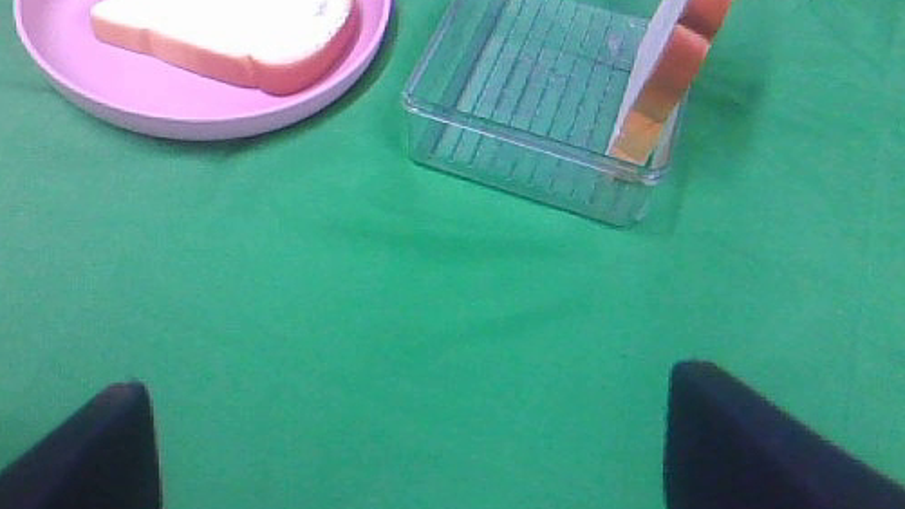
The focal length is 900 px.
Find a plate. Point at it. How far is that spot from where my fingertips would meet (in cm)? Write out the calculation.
Where the fingertips would meet: at (400, 434), depth ≈ 12.0 cm
Plate: at (136, 92), depth ≈ 48.7 cm
Ahead = object depth - fingertip depth = 48.7 - 12.0 = 36.7 cm
Right of the fingertips ≈ -14.1 cm
Down from the fingertips ≈ -8.9 cm
Straight-line distance = sqrt(ahead^2 + right^2 + down^2) = sqrt(36.7^2 + (-14.1)^2 + (-8.9)^2) = 40.3 cm
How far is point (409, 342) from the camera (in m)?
0.400
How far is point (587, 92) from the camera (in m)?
0.511
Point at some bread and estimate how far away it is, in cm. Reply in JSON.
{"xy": [237, 8], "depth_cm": 49.9}
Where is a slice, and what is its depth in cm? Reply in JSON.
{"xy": [690, 15], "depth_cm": 39.8}
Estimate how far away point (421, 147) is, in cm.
45.8
